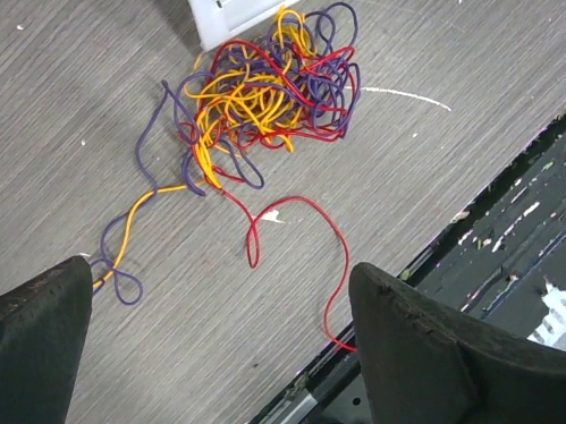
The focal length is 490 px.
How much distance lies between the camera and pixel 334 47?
1.044 feet

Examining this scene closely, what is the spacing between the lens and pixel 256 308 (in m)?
0.337

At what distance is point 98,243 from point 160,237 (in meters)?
0.039

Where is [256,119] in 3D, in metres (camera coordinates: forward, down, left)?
(0.274, -0.052, 0.015)

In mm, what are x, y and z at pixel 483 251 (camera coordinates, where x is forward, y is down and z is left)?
(380, 29, -147)

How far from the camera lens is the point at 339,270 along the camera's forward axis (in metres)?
0.350

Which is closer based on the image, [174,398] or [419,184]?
[174,398]

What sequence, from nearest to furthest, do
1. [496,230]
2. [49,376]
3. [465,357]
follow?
[465,357] < [49,376] < [496,230]

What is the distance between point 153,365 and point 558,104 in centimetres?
34.1

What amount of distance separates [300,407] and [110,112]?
245mm

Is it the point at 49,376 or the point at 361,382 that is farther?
the point at 361,382

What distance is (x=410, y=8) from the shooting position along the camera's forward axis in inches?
12.93

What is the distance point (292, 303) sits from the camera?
1.127 ft

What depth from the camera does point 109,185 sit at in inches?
11.51

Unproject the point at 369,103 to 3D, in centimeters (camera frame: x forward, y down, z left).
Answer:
(33.2, -7.2, -5.6)

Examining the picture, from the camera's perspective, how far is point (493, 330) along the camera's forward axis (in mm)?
96

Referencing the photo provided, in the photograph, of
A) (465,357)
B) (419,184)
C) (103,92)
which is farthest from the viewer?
(419,184)

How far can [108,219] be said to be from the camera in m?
0.296

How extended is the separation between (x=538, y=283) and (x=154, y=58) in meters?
0.326

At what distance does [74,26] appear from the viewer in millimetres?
270

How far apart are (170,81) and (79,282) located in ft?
0.622

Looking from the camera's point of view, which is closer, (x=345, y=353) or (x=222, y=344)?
(x=222, y=344)

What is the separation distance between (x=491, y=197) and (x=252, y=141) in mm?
197
